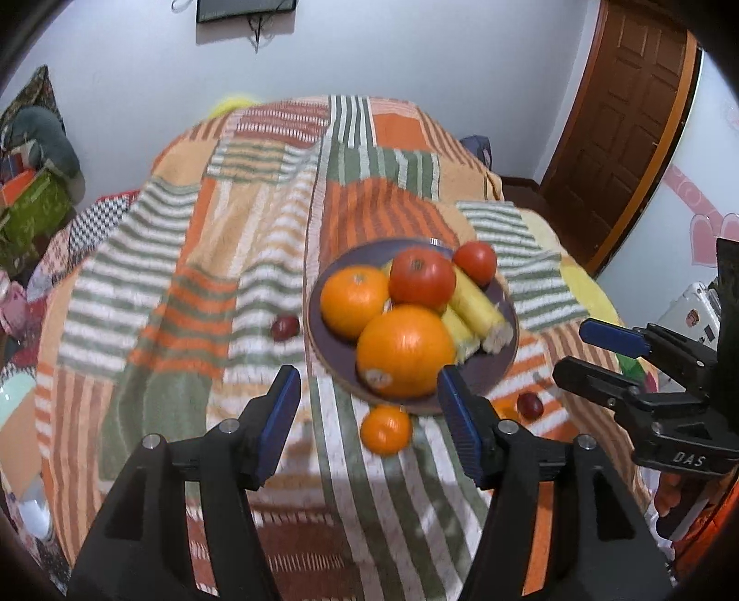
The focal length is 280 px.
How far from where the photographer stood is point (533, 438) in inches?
2.56

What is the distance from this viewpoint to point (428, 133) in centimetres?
56.1

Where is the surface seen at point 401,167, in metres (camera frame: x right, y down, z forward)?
(0.050, -0.213, 0.425)

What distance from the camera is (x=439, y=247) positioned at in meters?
0.309

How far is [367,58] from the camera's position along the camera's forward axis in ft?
3.129

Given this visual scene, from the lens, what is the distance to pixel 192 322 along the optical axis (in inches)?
8.94

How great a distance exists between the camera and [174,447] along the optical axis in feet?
0.198

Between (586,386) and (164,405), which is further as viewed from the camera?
(164,405)

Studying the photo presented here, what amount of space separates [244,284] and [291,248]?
6.4 cm

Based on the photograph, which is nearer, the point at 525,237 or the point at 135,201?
the point at 135,201

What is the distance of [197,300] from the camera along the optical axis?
24.1 cm

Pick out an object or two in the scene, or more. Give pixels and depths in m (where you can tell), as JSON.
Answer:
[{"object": "small mandarin", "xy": [385, 428], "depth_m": 0.168}, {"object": "brown door", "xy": [623, 115]}, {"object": "dark purple plate", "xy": [500, 364], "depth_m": 0.218}]

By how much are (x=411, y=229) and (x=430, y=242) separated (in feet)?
0.147

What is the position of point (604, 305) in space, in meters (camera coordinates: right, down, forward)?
(0.385, 0.012, 0.351)

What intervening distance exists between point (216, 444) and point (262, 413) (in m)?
0.020

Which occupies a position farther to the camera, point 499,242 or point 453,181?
point 453,181

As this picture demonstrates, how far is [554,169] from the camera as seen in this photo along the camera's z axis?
1.691 m

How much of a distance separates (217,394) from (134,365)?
78 millimetres
